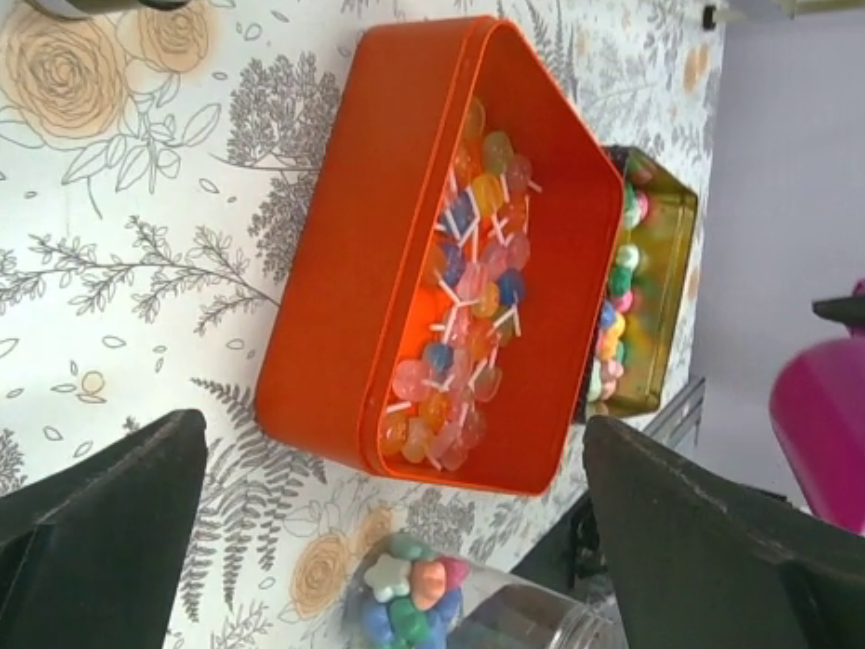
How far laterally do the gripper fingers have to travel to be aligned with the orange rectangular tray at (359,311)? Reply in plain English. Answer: For the fingers to line up with the orange rectangular tray at (359,311), the hand should shift 14 mm left.
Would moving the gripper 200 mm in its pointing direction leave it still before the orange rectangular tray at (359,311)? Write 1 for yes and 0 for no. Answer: 0
